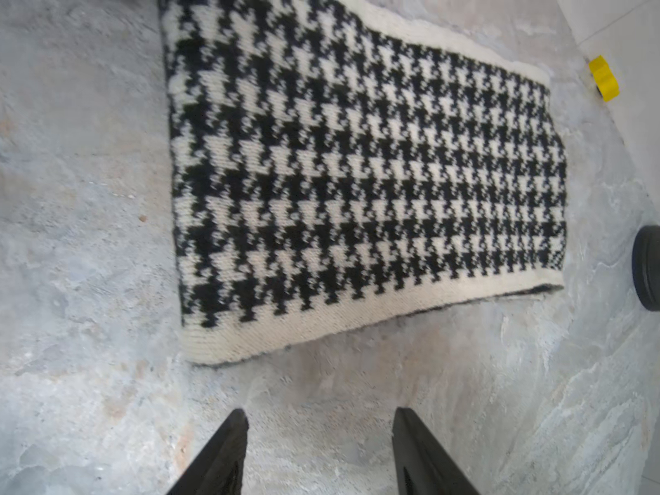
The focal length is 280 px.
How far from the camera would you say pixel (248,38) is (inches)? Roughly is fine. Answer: Roughly 7 in.
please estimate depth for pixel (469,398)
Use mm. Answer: Approximately 245 mm.
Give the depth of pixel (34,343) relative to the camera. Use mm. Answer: Roughly 127 mm from the viewpoint.
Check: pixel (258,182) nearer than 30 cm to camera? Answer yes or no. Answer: Yes.
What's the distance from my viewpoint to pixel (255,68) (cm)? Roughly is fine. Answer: About 17 cm.
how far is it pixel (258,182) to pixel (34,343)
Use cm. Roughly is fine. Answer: Around 13 cm, point to point.
